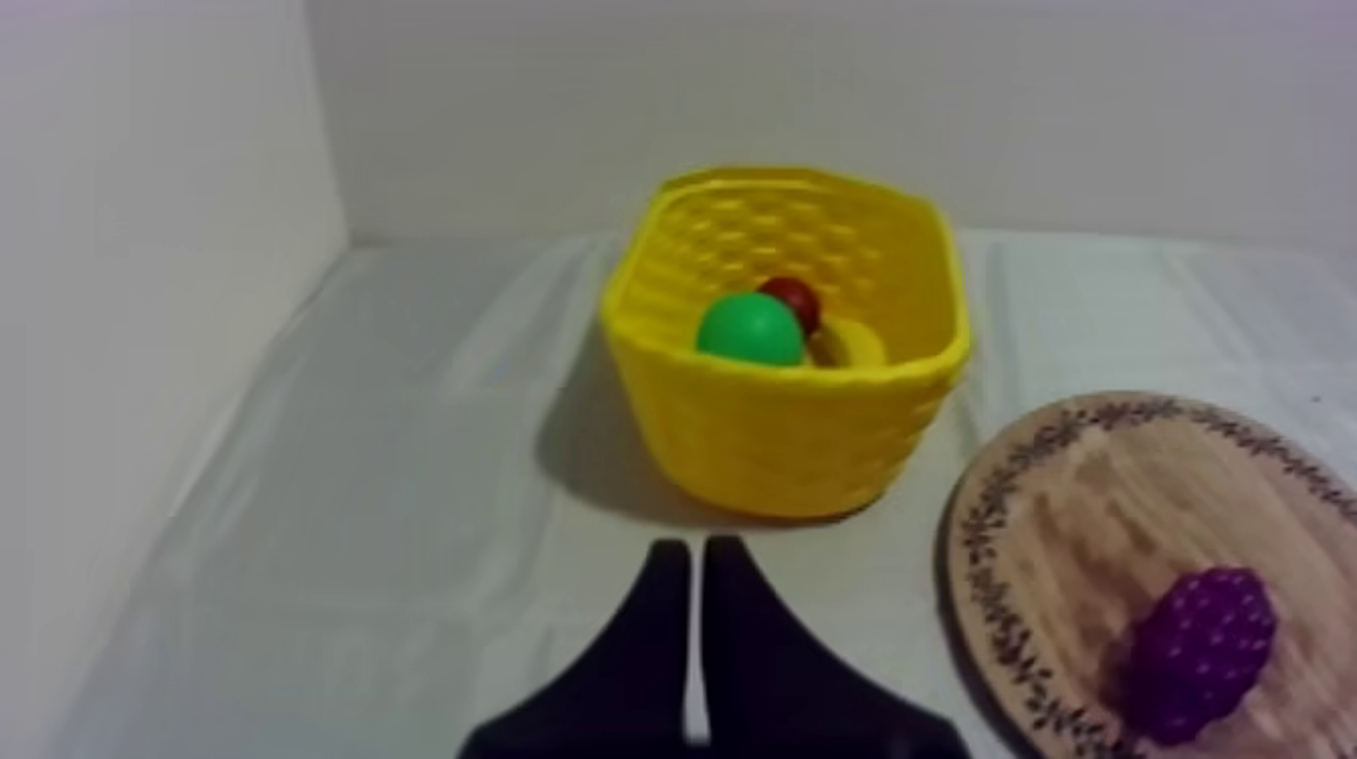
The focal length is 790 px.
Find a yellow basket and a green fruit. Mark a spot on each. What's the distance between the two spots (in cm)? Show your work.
Yellow basket: at (784, 441), depth ≈ 36.2 cm
Green fruit: at (752, 328), depth ≈ 44.0 cm
Gap in the image plane ≈ 5.9 cm
Depth gap = 44.0 - 36.2 = 7.8 cm
Total distance = √(gap in the image plane² + depth gap²) = √(5.9² + 7.8²) = 9.8 cm
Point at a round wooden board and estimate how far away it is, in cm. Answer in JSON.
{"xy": [1137, 489], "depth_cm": 39.3}
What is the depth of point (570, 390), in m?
0.52
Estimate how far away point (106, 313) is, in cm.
39.0
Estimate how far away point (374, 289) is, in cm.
67.1
